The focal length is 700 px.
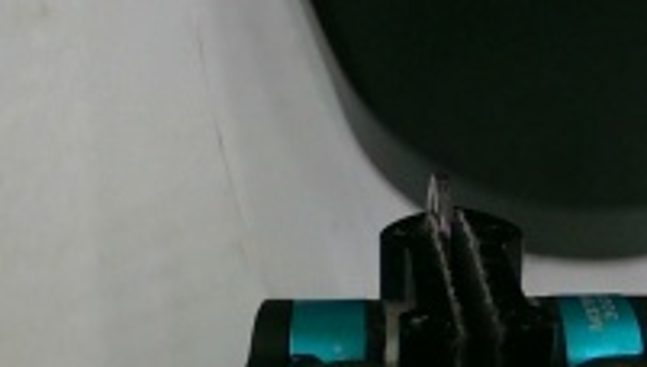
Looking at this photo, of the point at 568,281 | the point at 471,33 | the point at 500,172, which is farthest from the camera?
the point at 471,33

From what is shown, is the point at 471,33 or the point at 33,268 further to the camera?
the point at 471,33

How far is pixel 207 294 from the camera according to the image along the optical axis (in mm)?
200

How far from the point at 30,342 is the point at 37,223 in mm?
40

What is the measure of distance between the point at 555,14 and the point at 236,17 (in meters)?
0.111

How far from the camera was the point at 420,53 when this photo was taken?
23.7 cm

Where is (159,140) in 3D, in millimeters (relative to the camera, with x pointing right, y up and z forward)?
(-53, 14, 233)

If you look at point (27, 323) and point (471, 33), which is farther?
point (471, 33)

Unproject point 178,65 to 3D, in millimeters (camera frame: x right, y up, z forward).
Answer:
(-49, 40, 249)

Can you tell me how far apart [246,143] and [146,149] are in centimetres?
3.3

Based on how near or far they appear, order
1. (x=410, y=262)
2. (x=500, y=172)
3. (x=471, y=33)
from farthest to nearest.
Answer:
(x=471, y=33)
(x=500, y=172)
(x=410, y=262)

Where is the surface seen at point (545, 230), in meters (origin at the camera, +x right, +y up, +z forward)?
(0.057, -0.012, 0.176)

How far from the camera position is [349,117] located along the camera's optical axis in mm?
218

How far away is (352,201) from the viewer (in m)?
0.210

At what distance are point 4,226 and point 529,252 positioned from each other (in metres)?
0.159

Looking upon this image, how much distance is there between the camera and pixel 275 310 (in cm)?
8.7

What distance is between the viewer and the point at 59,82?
253mm

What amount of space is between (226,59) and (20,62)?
0.076 m

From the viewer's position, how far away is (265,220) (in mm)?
211

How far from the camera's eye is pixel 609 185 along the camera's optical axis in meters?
0.198

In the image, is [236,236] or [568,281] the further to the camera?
[236,236]

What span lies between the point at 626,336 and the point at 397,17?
0.187m

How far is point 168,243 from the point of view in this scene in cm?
21.1
